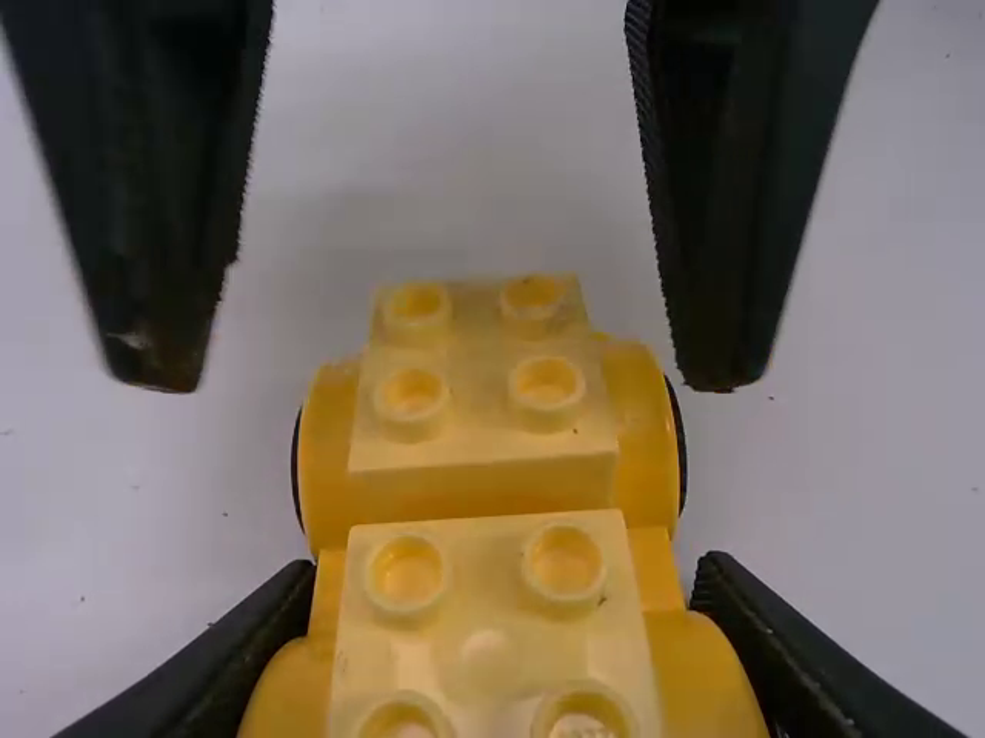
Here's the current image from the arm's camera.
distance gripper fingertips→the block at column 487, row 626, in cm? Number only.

3.4

